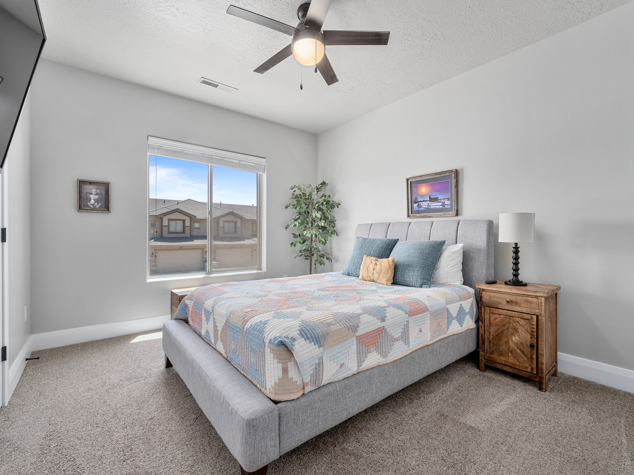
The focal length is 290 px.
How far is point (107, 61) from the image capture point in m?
2.83

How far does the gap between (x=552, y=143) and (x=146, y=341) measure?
4.27 meters

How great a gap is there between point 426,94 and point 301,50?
1926 mm

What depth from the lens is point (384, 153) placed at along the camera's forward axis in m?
3.88

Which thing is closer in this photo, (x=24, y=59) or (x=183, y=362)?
(x=24, y=59)

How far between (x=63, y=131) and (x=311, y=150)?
3240mm

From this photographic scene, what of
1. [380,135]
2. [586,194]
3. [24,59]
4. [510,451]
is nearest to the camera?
[24,59]

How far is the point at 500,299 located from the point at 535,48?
7.26 ft

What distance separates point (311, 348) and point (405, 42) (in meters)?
2.66

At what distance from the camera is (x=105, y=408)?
1867 mm

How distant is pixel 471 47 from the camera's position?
8.66 feet

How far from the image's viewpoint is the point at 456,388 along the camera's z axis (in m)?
2.15

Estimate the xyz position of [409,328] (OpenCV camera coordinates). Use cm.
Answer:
(60, 59, 191)

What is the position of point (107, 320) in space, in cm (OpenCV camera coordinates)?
(-229, 91, 313)

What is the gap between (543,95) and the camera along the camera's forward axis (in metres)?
2.54

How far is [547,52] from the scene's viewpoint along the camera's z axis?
8.26 feet

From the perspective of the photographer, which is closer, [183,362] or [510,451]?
[510,451]

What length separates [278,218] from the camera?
4497 millimetres

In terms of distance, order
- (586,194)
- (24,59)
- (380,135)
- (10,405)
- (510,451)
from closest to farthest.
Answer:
(24,59), (510,451), (10,405), (586,194), (380,135)

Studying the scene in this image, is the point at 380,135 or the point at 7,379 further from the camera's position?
the point at 380,135

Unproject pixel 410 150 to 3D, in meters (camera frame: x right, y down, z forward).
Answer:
(1.13, -1.07, 3.57)

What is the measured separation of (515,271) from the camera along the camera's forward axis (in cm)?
244

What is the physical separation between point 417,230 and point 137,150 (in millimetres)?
3326
